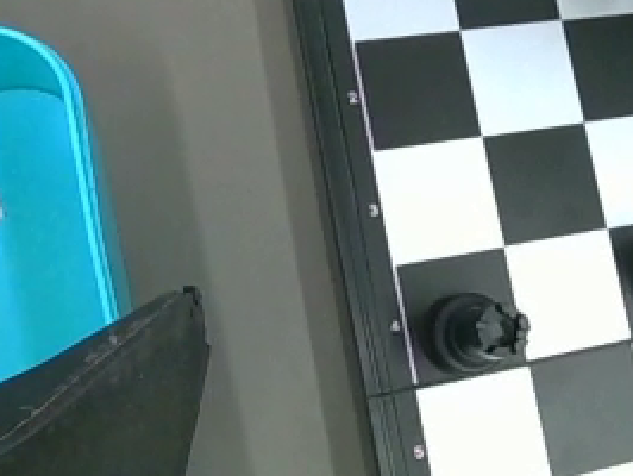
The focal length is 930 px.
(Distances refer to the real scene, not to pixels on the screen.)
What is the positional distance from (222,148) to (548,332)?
117 millimetres

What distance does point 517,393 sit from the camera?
27.9 cm

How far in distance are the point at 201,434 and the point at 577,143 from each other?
14.7cm

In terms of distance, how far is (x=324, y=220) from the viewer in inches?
11.79

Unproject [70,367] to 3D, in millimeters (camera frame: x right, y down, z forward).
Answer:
(-28, 15, 114)

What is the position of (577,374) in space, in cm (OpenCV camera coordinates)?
(8.0, 4.2, 28.2)

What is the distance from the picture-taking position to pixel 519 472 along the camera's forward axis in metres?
0.276

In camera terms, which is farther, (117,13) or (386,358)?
(117,13)

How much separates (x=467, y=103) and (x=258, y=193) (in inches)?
2.84

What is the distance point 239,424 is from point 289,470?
20 millimetres

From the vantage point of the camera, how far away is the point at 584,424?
0.919 ft

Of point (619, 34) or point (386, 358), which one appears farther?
point (619, 34)

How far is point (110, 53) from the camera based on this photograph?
0.980ft

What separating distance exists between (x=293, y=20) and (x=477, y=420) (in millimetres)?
141

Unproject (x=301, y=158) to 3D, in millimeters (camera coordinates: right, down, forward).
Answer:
(-4, -26, 302)

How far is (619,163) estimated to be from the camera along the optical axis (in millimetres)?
293

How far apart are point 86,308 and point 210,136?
2.52 inches

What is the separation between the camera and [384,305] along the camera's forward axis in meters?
0.278

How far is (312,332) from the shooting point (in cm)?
29.4

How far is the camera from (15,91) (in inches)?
11.44
